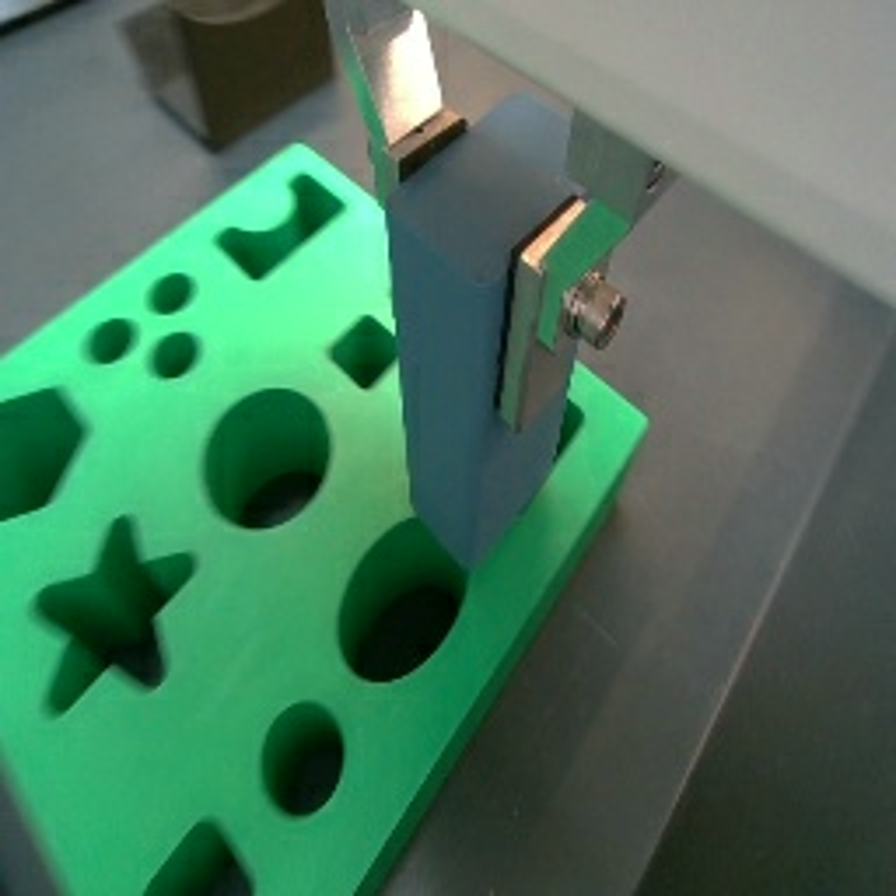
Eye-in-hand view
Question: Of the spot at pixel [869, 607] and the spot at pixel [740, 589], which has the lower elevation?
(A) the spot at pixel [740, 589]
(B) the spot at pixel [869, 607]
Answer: (A)

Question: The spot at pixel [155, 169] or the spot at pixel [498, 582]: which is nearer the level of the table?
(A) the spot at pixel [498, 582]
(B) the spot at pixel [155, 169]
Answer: (B)

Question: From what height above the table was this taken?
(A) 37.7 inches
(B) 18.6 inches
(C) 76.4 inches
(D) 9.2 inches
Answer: (D)

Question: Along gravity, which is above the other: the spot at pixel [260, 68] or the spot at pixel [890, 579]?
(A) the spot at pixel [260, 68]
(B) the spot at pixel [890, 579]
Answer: (B)

